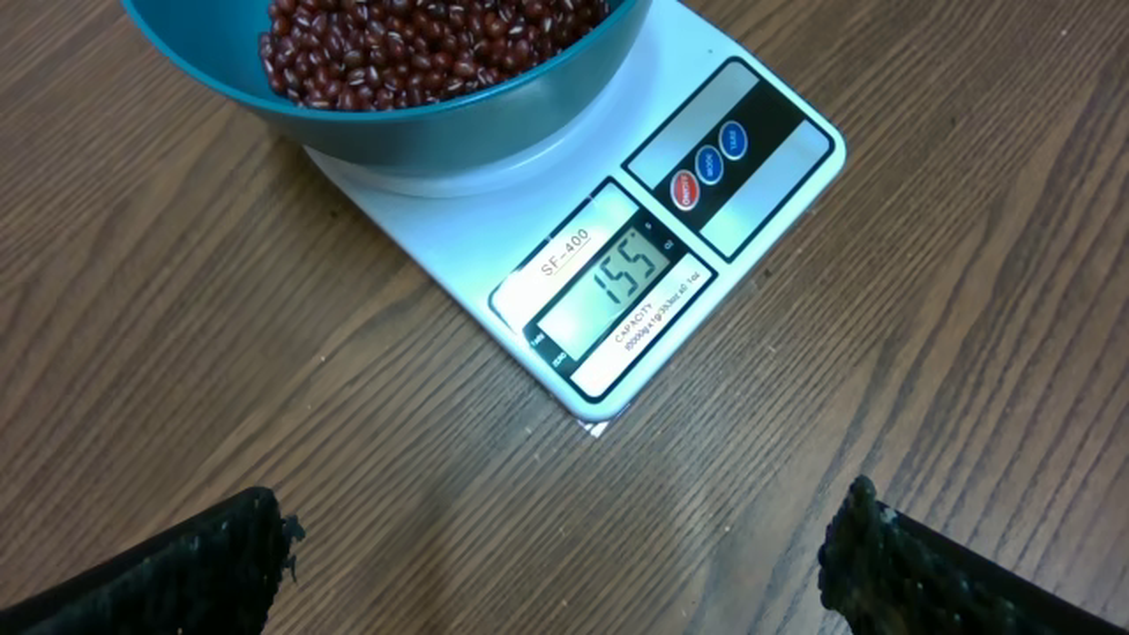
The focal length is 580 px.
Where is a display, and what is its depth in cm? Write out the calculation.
Location: (609, 284)
Edges: (555, 341), (649, 243)
Size in pixels = sqrt((649 - 555)^2 + (341 - 243)^2) = 136 px
True size ≈ 5.1 cm
Distance from the camera = focal length * true size / size in pixels = 580 * 5.1 / 136 = 21.8 cm
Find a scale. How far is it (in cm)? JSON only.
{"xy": [590, 240], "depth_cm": 21.4}
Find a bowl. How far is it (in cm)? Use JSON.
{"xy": [445, 138], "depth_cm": 15.6}
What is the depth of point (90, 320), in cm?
23.8
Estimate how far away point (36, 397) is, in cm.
23.0
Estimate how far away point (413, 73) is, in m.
0.193
